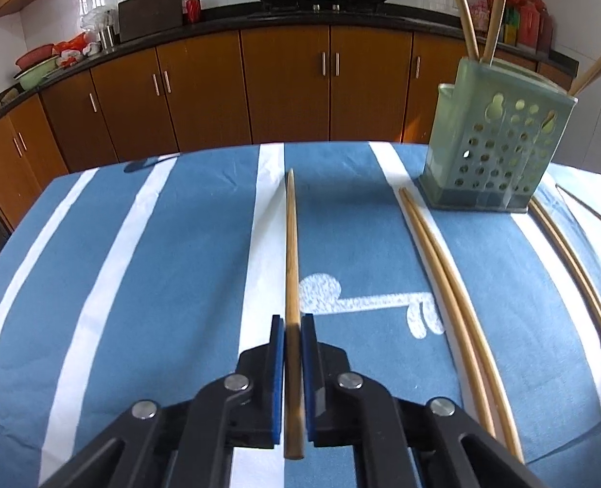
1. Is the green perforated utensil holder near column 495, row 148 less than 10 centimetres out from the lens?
No
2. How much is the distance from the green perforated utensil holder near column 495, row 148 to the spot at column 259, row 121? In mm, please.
1256
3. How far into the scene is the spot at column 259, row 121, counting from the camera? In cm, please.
130.8
